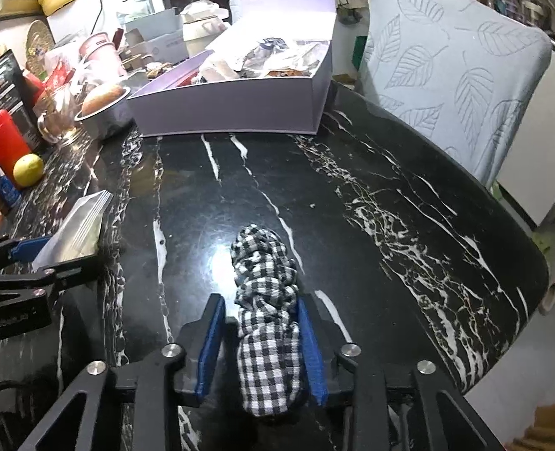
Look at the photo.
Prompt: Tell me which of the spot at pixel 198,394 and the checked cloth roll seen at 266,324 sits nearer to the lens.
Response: the spot at pixel 198,394

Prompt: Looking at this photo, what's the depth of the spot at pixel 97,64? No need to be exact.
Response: about 35 cm

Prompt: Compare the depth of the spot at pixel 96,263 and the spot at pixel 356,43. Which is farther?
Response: the spot at pixel 356,43

